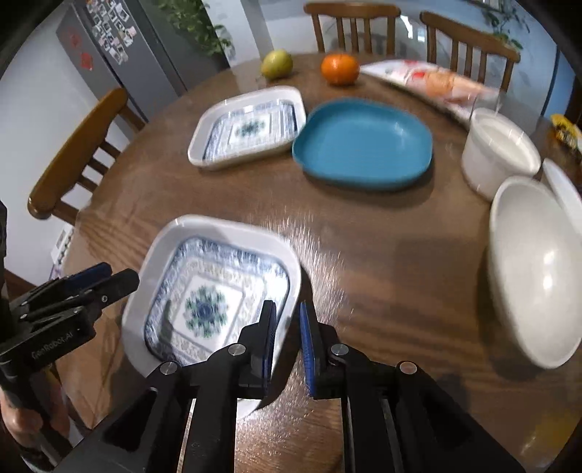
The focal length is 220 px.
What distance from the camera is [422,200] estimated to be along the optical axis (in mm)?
170

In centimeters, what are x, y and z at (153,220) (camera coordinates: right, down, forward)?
(-16.1, -3.4, 23.1)

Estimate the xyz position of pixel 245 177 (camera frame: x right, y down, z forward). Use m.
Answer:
(-0.045, -0.074, 0.223)

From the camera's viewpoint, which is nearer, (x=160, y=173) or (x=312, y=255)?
(x=312, y=255)

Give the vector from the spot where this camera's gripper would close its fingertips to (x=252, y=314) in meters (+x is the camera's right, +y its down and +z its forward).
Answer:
(-0.028, 0.011, 0.028)

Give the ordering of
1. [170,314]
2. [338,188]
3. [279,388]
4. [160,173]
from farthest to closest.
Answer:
1. [160,173]
2. [338,188]
3. [170,314]
4. [279,388]

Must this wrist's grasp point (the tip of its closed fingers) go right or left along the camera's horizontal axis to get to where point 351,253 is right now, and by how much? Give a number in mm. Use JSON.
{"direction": "right", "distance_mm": 46}

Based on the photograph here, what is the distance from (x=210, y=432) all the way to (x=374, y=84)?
417 mm

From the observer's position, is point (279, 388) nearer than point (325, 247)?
Yes

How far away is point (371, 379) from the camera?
6.0 centimetres

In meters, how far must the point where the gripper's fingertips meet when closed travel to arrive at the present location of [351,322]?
0.046

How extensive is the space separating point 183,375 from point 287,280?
0.323 feet

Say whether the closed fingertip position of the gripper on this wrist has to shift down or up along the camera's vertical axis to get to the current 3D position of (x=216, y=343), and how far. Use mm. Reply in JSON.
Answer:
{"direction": "down", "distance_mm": 33}

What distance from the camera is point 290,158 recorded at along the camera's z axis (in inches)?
8.73

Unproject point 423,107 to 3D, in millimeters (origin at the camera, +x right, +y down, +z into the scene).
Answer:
(189, -198, 227)

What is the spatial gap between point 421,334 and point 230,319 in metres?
0.139

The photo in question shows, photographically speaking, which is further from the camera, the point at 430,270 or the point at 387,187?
the point at 387,187

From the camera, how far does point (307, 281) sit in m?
0.163

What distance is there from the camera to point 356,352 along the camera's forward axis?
75 millimetres

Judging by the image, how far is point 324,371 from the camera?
70 millimetres

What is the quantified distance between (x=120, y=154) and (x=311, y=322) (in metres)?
0.540

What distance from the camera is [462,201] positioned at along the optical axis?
0.160 meters

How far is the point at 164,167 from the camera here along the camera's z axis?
277mm

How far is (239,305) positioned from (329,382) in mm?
109

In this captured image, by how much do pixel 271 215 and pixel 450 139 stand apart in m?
0.233

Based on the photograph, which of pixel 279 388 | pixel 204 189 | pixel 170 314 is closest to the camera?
pixel 279 388

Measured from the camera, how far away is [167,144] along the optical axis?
12.18 inches
